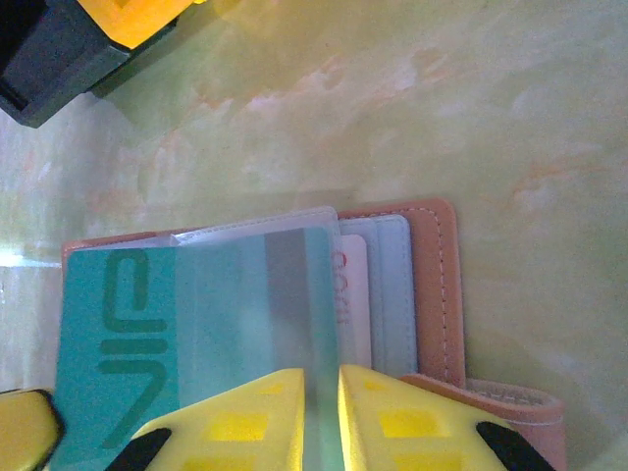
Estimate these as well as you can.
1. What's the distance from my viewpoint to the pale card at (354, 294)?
It's roughly 9.4 cm from the lens.
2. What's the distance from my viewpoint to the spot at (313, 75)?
It's roughly 11.7 cm from the lens.
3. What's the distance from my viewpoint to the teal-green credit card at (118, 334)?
It's roughly 11.4 cm from the lens.
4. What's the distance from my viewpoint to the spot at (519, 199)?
It's roughly 8.0 cm from the lens.
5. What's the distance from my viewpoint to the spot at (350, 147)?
It's roughly 10.7 cm from the lens.
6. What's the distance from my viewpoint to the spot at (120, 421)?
It's roughly 11.1 cm from the lens.
